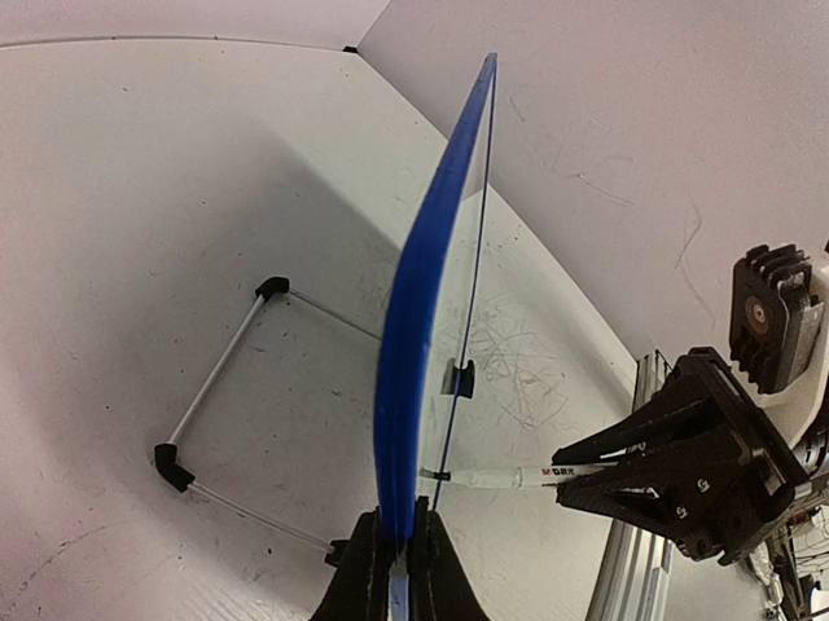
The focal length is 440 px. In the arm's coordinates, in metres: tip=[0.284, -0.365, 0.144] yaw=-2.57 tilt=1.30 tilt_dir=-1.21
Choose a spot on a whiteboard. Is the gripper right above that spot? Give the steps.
Whiteboard: at (420, 325)
Where the gripper would land: (235, 577)
Error right in the image ~ -0.033 m, ignoring height (the point only appears right of the landing spot because of the viewpoint)
Error up in the image ~ 0.008 m
Image right, in the arm's axes = (cos(yaw), sin(yaw)) = (cos(-2.57), sin(-2.57)) = (-0.841, -0.541)
Image up, in the arm's axes = (-sin(yaw), cos(yaw)) = (0.541, -0.841)
Move = error right * image right + error up * image up = -0.033 * (-0.841, -0.541) + 0.008 * (0.541, -0.841) = (0.032, 0.011) m
Goal = tip + move = (0.284, -0.365) + (0.032, 0.011) = (0.316, -0.354) m
Length of the move = sqrt(0.032**2 + 0.011**2) = 0.034 m
Lined up (within 0.02 m)? 0.034 >= 0.02, so no
